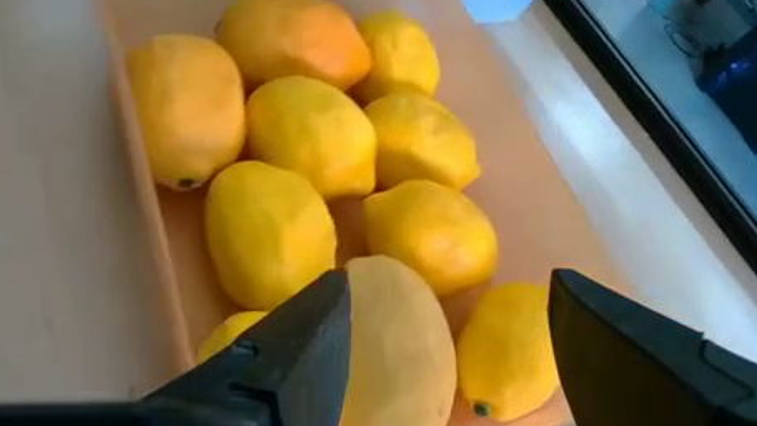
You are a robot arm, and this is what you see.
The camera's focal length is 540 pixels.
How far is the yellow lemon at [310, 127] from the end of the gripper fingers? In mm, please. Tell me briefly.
Straight-line range from the fingertips to the yellow lemon at [310, 127]: 150 mm.

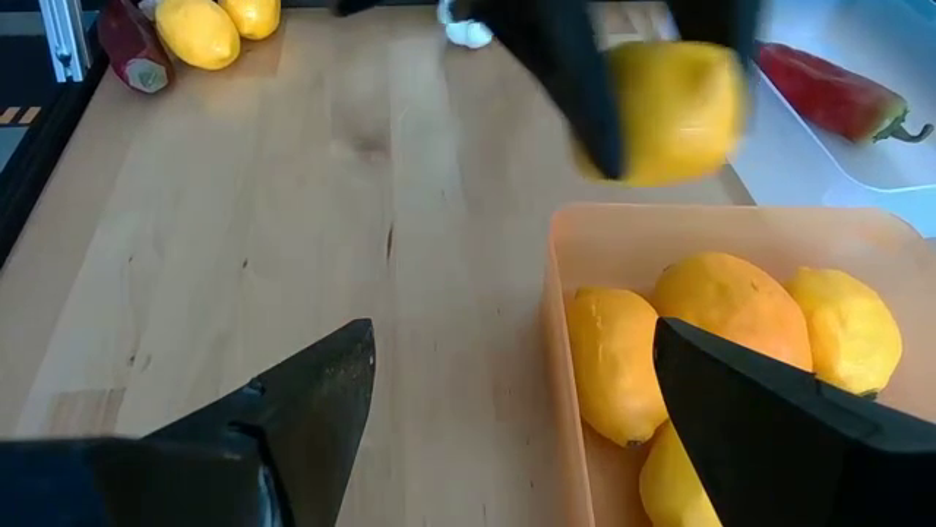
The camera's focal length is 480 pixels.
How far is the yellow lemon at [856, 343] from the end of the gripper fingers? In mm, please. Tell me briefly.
Straight-line range from the fingertips to the yellow lemon at [856, 343]: 209 mm.

